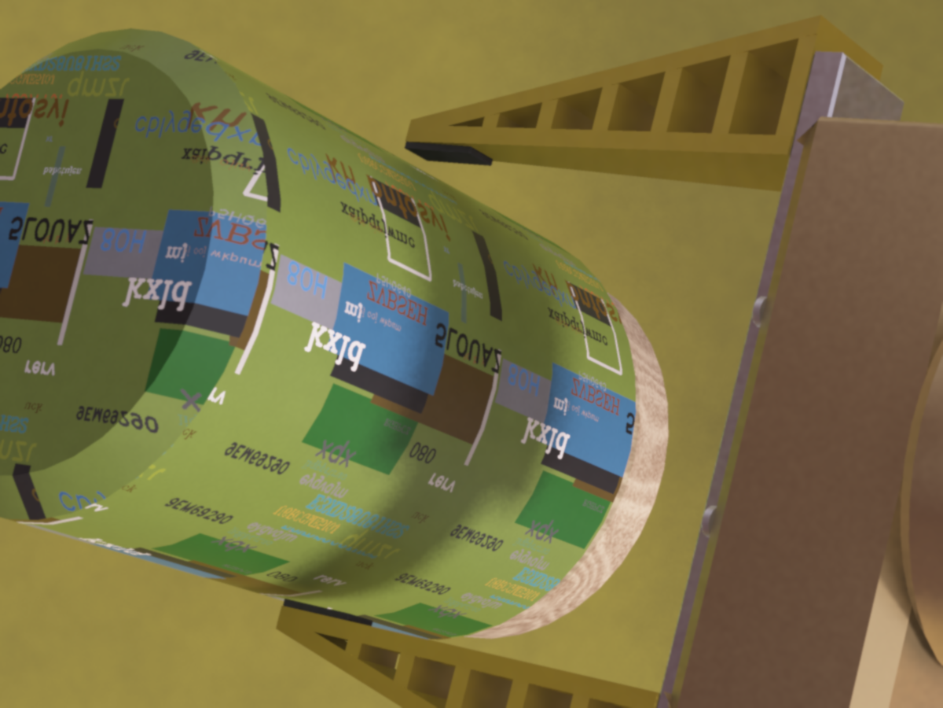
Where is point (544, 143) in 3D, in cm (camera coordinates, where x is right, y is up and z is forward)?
(1.3, 3.7, 42.7)

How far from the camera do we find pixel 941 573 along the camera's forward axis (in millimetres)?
340

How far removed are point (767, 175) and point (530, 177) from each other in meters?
1.31

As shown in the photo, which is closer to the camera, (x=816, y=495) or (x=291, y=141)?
(x=816, y=495)

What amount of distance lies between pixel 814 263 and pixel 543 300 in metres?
0.09

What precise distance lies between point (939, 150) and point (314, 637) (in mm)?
143

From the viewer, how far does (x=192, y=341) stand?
379 millimetres

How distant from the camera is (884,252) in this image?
36.5 cm

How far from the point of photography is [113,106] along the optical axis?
0.40 metres

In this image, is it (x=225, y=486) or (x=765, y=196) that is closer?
(x=225, y=486)

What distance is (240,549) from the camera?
16.38 inches

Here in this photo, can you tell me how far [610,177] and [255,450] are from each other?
133.7 centimetres

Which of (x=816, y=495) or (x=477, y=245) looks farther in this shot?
(x=477, y=245)

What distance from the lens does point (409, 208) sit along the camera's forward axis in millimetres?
422

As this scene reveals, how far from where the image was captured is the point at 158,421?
38.1 cm

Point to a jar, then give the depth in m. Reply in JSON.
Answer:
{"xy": [302, 355], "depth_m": 0.391}

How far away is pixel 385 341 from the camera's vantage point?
0.41 m

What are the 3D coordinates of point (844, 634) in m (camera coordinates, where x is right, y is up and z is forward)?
(0.054, -0.041, 0.352)
